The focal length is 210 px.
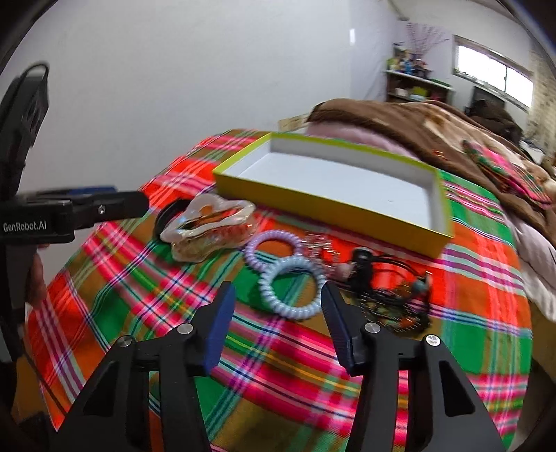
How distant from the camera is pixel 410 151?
1.320 ft

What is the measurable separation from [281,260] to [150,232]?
0.560 feet

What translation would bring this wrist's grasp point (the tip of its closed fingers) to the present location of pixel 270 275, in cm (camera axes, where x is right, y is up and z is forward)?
(-0.6, 0.5, 3.1)

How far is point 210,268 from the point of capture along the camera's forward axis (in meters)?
0.188

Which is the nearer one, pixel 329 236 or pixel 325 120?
pixel 329 236

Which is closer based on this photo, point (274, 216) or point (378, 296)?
point (378, 296)

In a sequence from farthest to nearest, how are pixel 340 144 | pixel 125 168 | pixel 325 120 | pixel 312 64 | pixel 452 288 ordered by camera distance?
pixel 312 64 → pixel 125 168 → pixel 325 120 → pixel 340 144 → pixel 452 288

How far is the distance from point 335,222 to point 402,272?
8.2cm

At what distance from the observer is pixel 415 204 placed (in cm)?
22.6

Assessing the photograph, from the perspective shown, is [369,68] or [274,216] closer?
[274,216]

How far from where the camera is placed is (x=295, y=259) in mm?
171

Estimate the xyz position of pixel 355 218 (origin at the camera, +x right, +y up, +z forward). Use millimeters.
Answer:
(75, 14, 192)

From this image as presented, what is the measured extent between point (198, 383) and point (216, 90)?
106.8 cm

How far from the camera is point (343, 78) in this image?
1262 mm

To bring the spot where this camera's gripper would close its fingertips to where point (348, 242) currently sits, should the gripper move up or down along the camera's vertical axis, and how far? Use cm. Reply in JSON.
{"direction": "up", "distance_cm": 2.8}

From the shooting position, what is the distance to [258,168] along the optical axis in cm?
31.2

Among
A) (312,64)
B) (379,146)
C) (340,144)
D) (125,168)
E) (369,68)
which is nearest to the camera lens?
(340,144)

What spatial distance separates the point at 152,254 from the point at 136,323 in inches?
3.27

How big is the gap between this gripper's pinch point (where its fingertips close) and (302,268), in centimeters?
5.2

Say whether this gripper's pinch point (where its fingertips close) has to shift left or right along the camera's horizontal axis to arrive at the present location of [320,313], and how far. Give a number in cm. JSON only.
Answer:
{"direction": "right", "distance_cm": 3.2}

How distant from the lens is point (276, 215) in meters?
0.231

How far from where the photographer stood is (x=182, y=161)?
35.8 cm

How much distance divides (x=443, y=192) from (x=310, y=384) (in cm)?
24.7

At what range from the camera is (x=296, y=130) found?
1283 millimetres

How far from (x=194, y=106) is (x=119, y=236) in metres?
0.822

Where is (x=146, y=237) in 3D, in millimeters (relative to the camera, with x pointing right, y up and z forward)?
(-155, -5, 223)

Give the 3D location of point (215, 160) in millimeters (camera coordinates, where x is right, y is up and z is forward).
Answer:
(-105, 124, 343)
